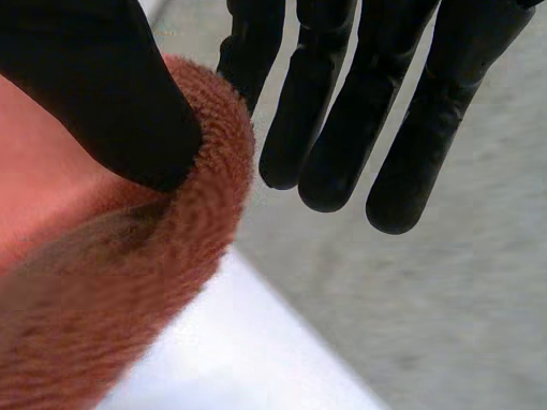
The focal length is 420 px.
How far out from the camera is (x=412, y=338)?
0.589 metres

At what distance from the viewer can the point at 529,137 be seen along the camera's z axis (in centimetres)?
54.4

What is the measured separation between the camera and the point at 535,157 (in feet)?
1.769

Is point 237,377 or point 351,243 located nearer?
point 237,377

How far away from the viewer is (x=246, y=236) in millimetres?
730

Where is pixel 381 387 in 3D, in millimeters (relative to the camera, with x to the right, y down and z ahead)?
(156, 265, 603)

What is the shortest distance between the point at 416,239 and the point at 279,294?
0.762ft

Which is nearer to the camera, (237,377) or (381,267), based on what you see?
(237,377)

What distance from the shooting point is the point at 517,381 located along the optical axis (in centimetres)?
52.6

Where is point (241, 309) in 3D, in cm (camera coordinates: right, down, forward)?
(-4.3, 14.3, 57.1)

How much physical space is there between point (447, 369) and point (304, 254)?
26.0 centimetres

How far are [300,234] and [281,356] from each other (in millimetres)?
212

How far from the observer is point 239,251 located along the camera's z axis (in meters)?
0.731

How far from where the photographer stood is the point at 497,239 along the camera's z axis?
1.807 feet

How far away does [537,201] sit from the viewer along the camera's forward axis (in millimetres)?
534

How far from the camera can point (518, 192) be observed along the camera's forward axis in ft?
1.786

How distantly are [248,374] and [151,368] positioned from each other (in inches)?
4.73

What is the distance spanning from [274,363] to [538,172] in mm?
407

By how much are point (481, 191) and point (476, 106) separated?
0.115 m

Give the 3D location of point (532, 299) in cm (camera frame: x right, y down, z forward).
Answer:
(32.3, 11.9, 52.6)

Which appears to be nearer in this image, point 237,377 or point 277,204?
point 237,377
